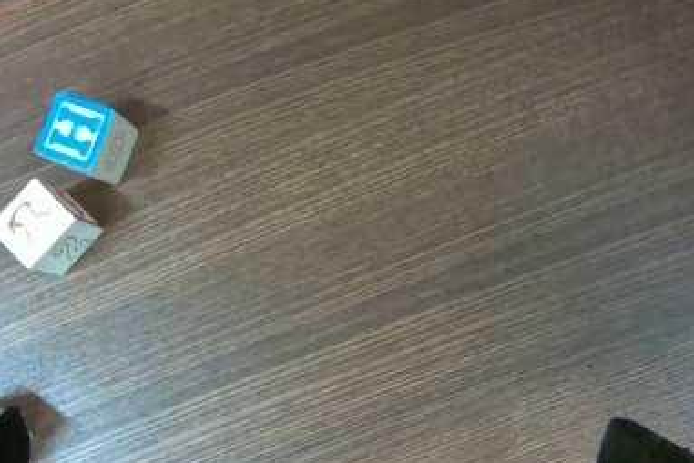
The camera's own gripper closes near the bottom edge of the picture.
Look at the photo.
Check whether the white cube seen at (46,228) sits less than 400 millimetres away from the jaw tips. Answer: yes
